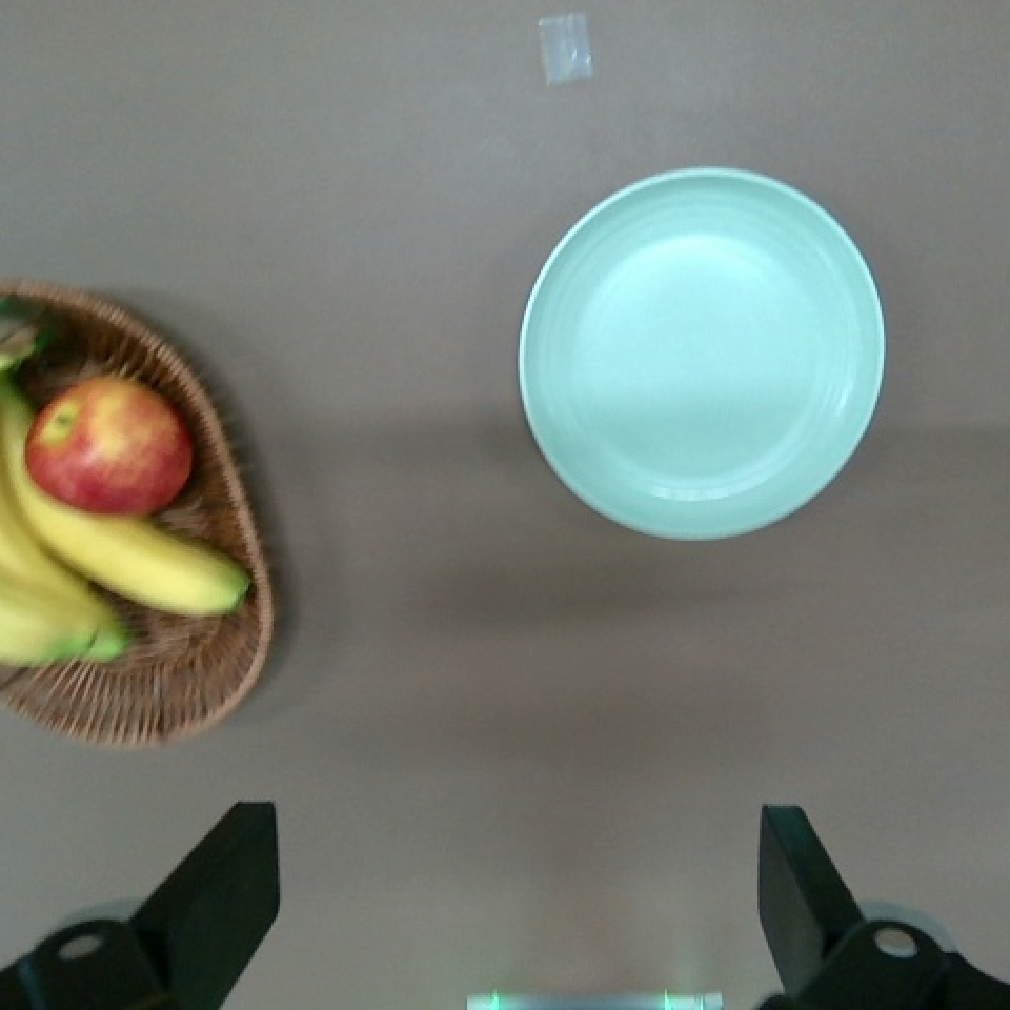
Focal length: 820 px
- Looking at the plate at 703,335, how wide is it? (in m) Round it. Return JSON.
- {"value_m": 0.19}
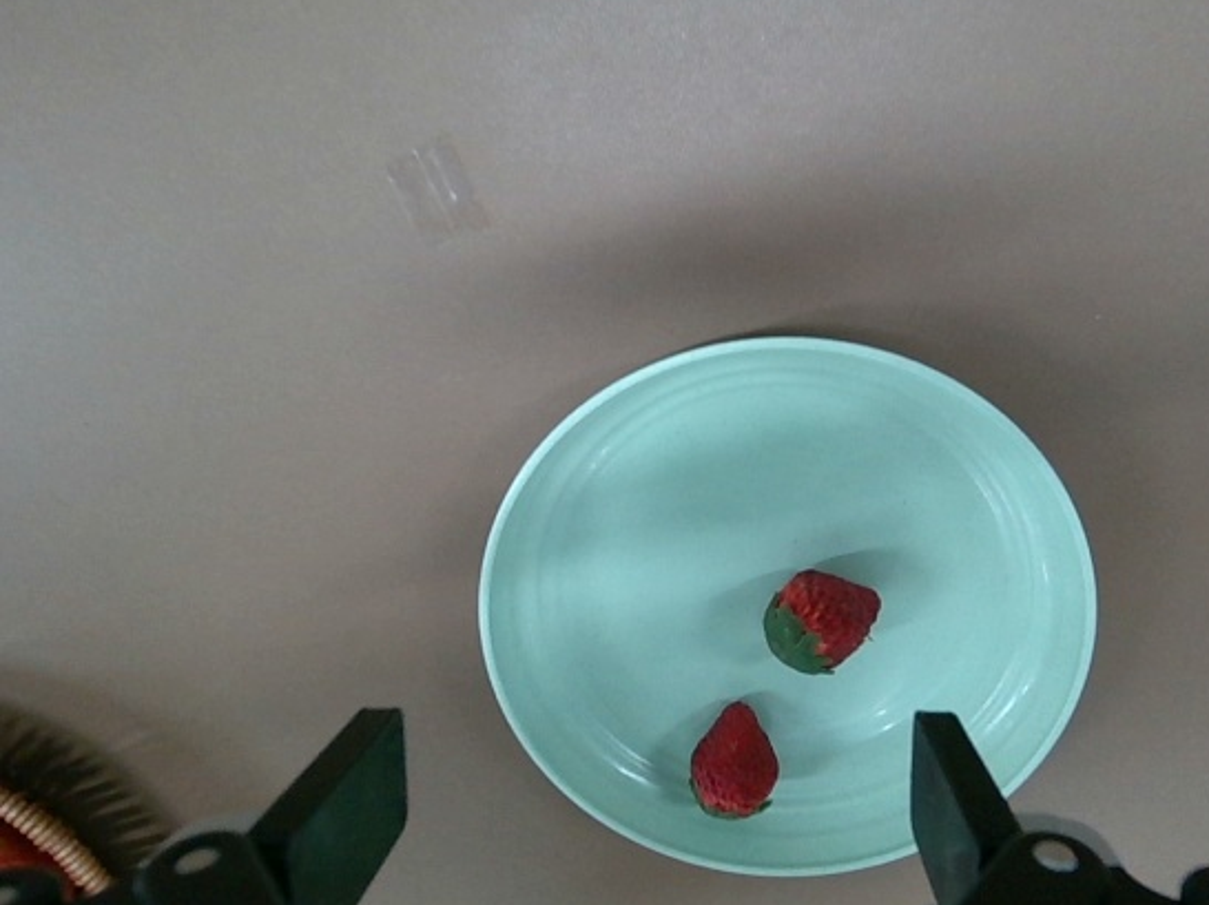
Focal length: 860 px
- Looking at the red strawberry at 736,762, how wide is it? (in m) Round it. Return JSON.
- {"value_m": 0.03}
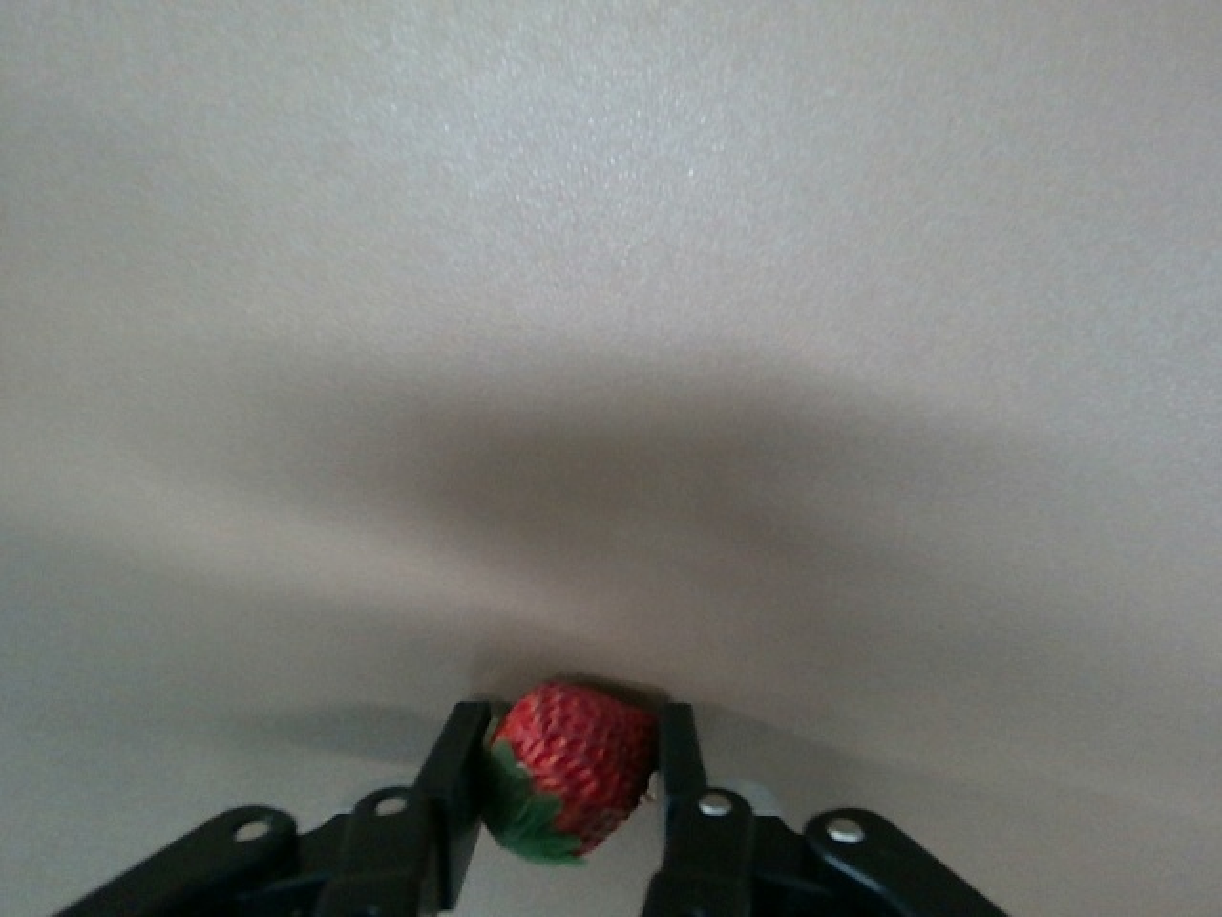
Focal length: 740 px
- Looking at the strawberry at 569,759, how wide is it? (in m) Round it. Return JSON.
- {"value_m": 0.03}
